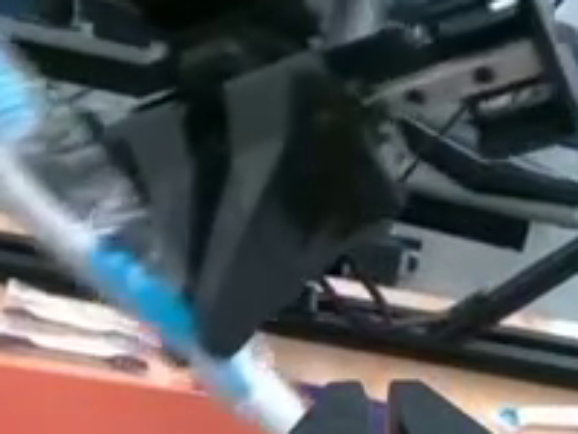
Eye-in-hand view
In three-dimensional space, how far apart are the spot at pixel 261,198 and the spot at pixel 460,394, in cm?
They're about 51.5 cm apart.

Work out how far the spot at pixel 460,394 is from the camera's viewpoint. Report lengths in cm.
It's roughly 70.0 cm from the lens.

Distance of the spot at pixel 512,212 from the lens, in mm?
Estimated at 1104 mm.

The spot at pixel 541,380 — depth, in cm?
It's roughly 75.0 cm from the lens.

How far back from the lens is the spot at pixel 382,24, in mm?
248 mm from the camera.

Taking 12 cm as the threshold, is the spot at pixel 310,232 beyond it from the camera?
yes

